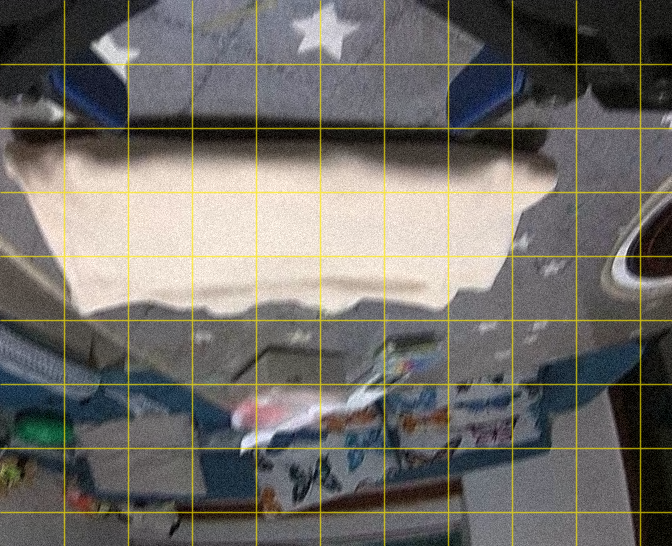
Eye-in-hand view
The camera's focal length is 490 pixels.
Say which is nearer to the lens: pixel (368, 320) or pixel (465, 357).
pixel (368, 320)
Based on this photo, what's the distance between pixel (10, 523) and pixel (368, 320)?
237.1cm
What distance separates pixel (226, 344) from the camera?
45.7cm
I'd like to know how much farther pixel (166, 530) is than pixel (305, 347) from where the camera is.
167.5cm
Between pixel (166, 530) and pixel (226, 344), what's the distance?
223.3cm
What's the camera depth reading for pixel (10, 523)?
177.4cm
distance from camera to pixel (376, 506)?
234.6cm
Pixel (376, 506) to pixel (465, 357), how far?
207.3cm
